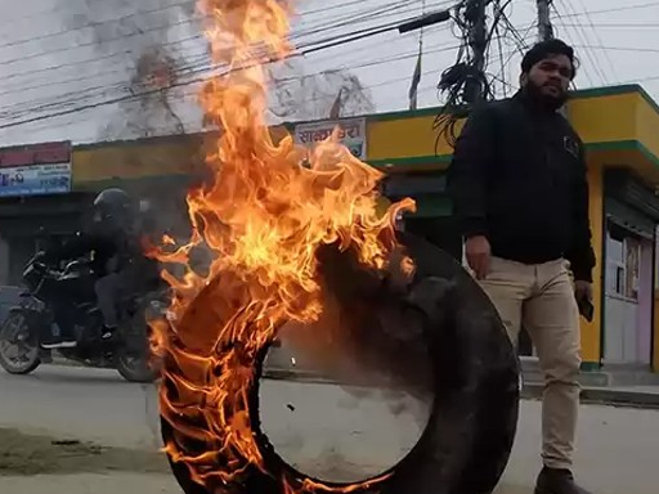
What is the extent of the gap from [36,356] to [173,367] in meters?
9.33

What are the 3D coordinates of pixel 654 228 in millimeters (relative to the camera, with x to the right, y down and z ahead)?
(6136, -352, 19641)

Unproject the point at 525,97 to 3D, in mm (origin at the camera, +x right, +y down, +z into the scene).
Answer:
(824, -630, 4384)

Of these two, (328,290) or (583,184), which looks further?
(583,184)

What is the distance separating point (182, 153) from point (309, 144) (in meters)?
1.47

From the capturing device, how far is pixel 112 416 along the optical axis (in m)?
7.81

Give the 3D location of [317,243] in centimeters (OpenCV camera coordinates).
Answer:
(-4, -1, 315)

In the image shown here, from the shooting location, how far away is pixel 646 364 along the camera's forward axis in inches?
718

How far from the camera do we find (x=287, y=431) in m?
4.14

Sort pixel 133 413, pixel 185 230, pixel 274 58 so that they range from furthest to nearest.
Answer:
1. pixel 133 413
2. pixel 185 230
3. pixel 274 58

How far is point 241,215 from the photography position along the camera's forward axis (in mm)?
3296

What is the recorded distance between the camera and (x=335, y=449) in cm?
443

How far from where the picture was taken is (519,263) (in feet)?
13.9

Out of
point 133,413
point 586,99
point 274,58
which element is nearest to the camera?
point 274,58

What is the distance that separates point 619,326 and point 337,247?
15060mm

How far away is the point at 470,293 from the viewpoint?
3086mm

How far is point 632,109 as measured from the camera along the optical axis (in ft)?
48.9

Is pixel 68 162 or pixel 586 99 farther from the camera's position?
pixel 68 162

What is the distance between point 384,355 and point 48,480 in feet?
7.17

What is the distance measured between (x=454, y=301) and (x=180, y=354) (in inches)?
32.3

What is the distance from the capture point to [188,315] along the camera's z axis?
313 cm

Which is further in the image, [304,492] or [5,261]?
[5,261]

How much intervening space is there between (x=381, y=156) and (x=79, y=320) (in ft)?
23.3
